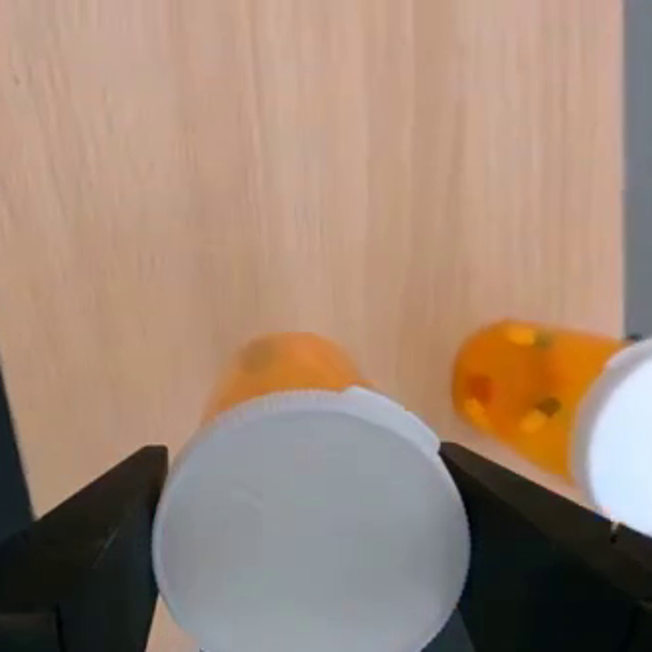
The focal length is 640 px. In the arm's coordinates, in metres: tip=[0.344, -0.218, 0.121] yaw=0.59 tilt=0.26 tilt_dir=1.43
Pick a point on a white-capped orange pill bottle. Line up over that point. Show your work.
White-capped orange pill bottle: at (305, 518)
Spot straight below the gripper: (295, 467)
Gap right in the image ≈ -0.004 m
Gap up in the image ≈ 0.001 m
Image right, in the arm's axes = (cos(yaw), sin(yaw)) = (cos(0.59), sin(0.59)) = (0.831, 0.556)
Image up, in the arm's axes = (-sin(yaw), cos(yaw)) = (-0.556, 0.831)
Move = gap right * image right + gap up * image up = -0.004 * (0.831, 0.556) + 0.001 * (-0.556, 0.831) = (-0.004, -0.001) m
Target = tip + move = (0.344, -0.218) + (-0.004, -0.001) = (0.340, -0.219) m
Distance to move = sqrt((-0.004)^2 + (-0.001)^2) = 0.004 m
Already lined up (within 0.02 m)? 0.004 < 0.02, so yes
